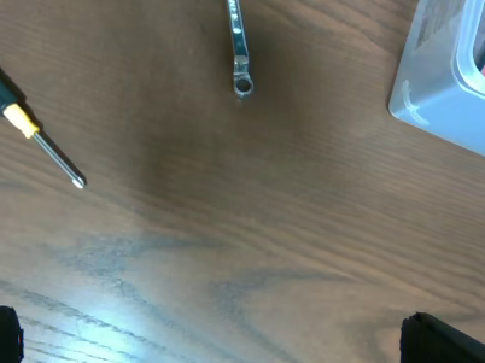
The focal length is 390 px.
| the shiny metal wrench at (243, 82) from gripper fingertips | 23.5 centimetres |
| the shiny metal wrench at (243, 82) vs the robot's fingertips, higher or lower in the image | higher |
